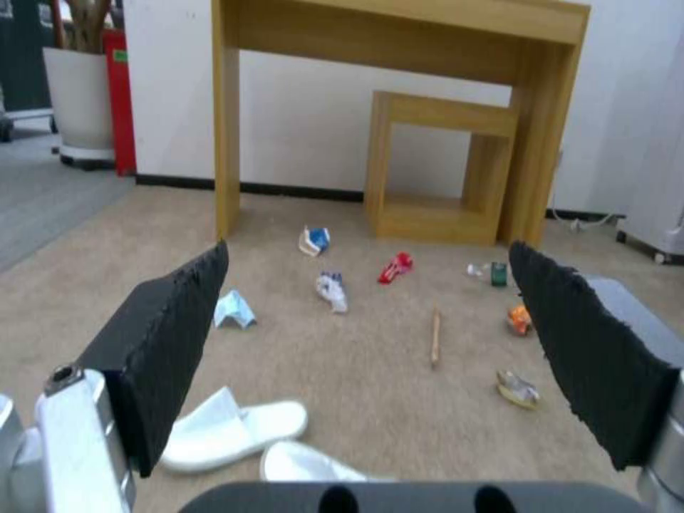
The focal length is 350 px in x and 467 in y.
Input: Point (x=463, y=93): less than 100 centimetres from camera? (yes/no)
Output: no
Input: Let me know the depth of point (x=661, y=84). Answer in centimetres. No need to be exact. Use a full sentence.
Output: From the lens, point (x=661, y=84) is about 199 centimetres away.
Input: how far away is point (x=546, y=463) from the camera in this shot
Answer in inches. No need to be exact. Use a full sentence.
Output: Point (x=546, y=463) lies at roughly 26 inches from the camera.
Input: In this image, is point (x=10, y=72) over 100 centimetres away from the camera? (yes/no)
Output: yes
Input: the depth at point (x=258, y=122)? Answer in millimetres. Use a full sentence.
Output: The z-distance from the camera to point (x=258, y=122) is 1812 millimetres.
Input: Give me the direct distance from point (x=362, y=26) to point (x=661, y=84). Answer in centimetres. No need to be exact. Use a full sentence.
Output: Point (x=362, y=26) and point (x=661, y=84) sit about 186 centimetres from each other.
